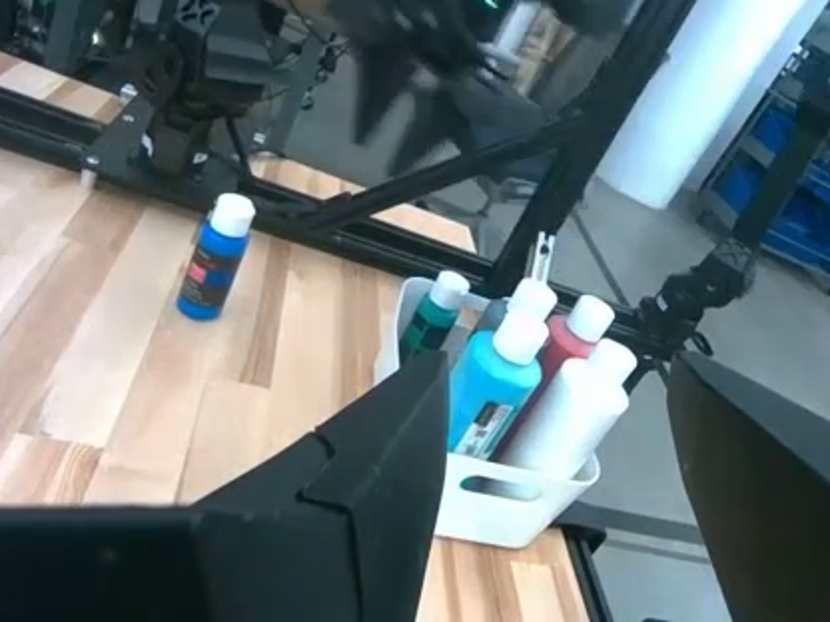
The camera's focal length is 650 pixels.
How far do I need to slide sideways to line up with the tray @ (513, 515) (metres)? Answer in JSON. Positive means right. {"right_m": -0.010}
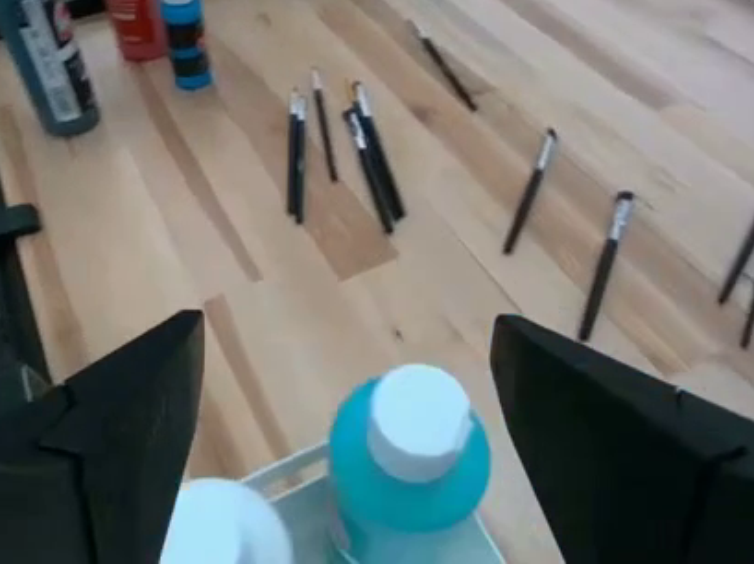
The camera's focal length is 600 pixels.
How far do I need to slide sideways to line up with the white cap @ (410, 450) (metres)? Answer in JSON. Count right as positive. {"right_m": 0.019}
